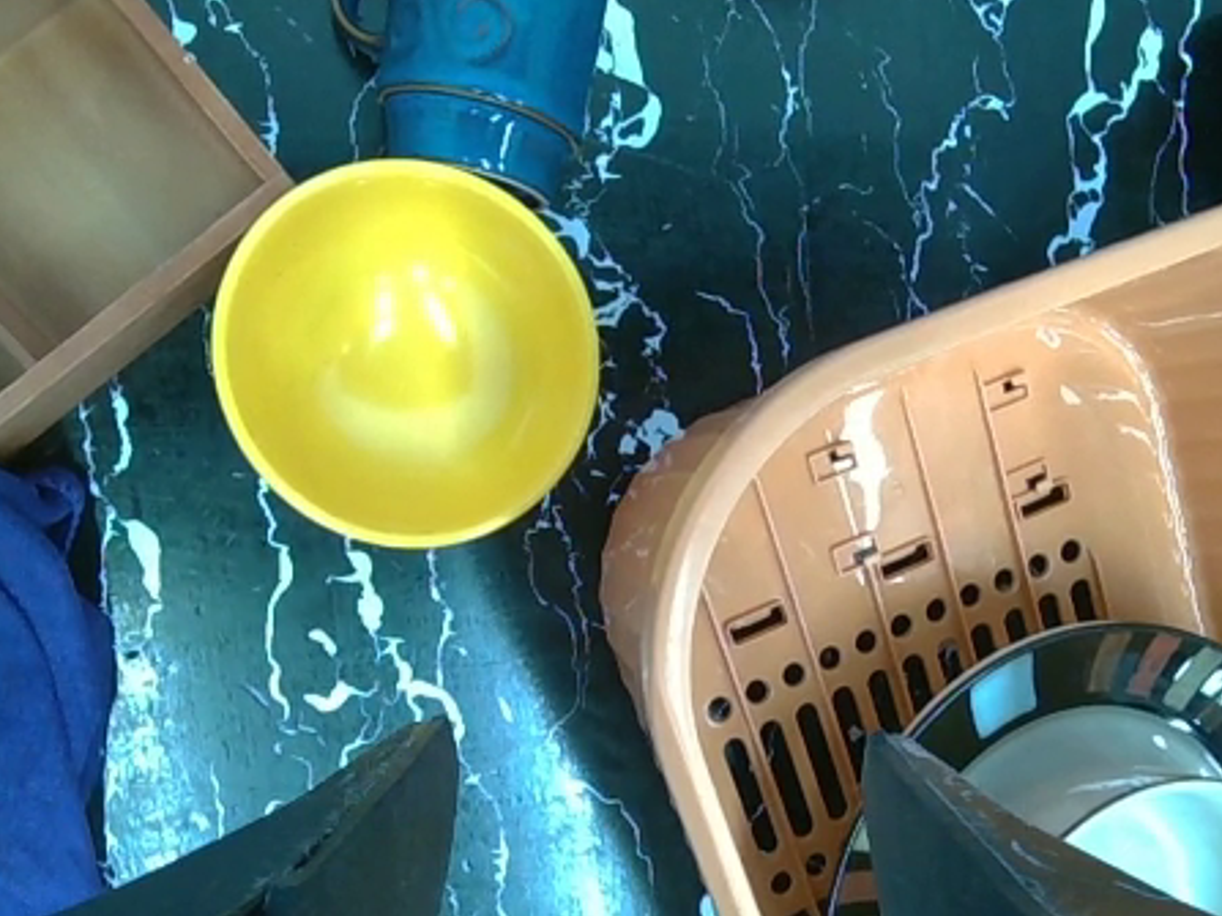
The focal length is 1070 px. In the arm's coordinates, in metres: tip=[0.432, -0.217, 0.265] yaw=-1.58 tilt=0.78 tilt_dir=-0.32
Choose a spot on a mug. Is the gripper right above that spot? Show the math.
Mug: at (490, 42)
Spot straight below the gripper: (466, 580)
Error right in the picture ≈ 0.001 m
Error up in the picture ≈ 0.160 m
Picture right, in the arm's axes = (cos(yaw), sin(yaw)) = (cos(-1.58), sin(-1.58)) = (-0.009, -1.000)
Picture up, in the arm's axes = (-sin(yaw), cos(yaw)) = (1.000, -0.009)
Move = error right * picture right + error up * picture up = 0.001 * (-0.009, -1.000) + 0.160 * (1.000, -0.009) = (0.160, -0.002) m
New position = tip + move = (0.432, -0.217) + (0.160, -0.002) = (0.592, -0.219) m
Length of the move = sqrt(0.160^2 + (-0.002)^2) = 0.160 m
Lined up (within 0.02 m)? 0.160 >= 0.02, so no
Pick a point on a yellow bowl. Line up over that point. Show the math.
Yellow bowl: at (405, 329)
Spot straight below the gripper: (466, 580)
Error right in the picture ≈ -0.022 m
Error up in the picture ≈ 0.084 m
Picture right, in the arm's axes = (cos(yaw), sin(yaw)) = (cos(-1.58), sin(-1.58)) = (-0.009, -1.000)
Picture up, in the arm's axes = (-sin(yaw), cos(yaw)) = (1.000, -0.009)
Move = error right * picture right + error up * picture up = -0.022 * (-0.009, -1.000) + 0.084 * (1.000, -0.009) = (0.084, 0.021) m
New position = tip + move = (0.432, -0.217) + (0.084, 0.021) = (0.516, -0.196) m
Length of the move = sqrt(0.084^2 + 0.021^2) = 0.087 m
Lined up before moving (within 0.02 m)? 0.087 >= 0.02, so no
